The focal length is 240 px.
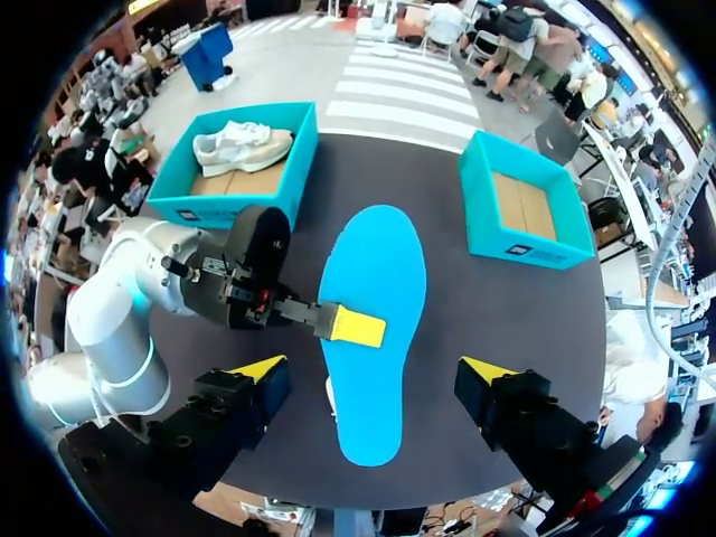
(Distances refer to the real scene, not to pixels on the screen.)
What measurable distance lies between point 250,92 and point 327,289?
8.987 ft

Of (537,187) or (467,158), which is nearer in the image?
(467,158)

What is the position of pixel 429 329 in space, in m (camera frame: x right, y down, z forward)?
(0.115, 0.113, 0.474)

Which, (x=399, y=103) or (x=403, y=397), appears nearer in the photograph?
(x=403, y=397)

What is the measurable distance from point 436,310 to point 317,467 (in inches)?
17.16

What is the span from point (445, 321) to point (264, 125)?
0.66 m

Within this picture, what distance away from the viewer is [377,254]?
202mm

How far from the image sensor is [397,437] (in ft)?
0.60

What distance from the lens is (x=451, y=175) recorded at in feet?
1.94

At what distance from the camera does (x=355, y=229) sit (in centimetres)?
20.8

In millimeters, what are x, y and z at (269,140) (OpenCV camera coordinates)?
(-257, -332, 470)

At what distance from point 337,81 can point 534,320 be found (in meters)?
2.59

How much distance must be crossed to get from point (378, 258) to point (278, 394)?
137mm

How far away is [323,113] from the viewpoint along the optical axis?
162.8 cm

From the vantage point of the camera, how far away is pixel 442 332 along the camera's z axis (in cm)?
47.5

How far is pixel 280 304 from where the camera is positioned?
0.17 m

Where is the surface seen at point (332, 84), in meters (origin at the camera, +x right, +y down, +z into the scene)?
(-0.409, -1.912, 1.763)

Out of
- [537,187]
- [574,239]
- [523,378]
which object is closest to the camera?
[523,378]

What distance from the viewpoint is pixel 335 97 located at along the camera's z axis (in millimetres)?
1698

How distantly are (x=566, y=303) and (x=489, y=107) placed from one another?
2601 millimetres

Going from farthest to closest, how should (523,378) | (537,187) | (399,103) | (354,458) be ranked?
(399,103) → (537,187) → (354,458) → (523,378)

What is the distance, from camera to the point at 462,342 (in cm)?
47.4
